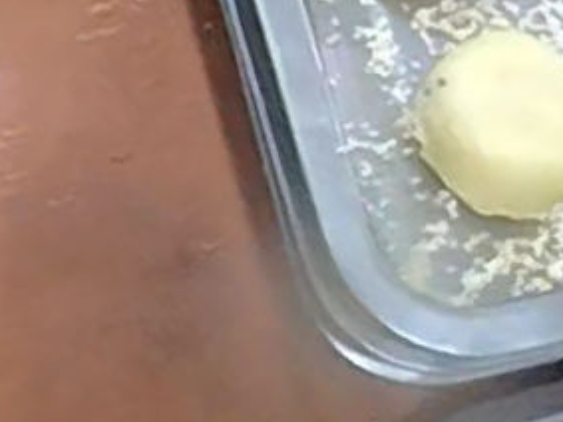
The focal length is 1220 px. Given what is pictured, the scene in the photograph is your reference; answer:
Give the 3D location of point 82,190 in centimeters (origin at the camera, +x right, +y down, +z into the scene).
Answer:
(-6.7, -0.7, 41.6)

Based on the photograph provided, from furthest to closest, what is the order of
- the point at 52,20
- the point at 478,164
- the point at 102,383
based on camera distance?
1. the point at 52,20
2. the point at 102,383
3. the point at 478,164

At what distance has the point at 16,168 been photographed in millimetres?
416

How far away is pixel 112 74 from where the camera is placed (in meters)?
0.437

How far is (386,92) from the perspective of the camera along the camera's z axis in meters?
0.371

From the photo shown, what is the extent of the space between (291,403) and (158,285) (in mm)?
59

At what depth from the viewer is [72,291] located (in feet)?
1.313

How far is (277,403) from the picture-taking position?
38.9cm

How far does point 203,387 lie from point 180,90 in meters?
0.111

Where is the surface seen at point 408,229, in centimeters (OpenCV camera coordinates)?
(3.7, 0.5, 35.1)

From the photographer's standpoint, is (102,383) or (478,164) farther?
(102,383)

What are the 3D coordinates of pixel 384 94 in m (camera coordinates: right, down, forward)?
(0.031, -0.035, 0.371)

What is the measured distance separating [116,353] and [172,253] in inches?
1.58

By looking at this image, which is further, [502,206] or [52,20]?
[52,20]

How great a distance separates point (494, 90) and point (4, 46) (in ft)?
0.598

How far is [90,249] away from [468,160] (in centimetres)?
13.3

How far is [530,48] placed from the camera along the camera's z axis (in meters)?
0.345

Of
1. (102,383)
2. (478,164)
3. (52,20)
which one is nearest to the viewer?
(478,164)

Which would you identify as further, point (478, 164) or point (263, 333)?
point (263, 333)

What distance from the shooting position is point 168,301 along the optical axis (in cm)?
40.2

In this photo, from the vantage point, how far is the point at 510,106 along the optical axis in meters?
0.346

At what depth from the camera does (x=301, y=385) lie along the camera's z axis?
1.287 ft

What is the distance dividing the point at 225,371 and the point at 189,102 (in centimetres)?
10.1
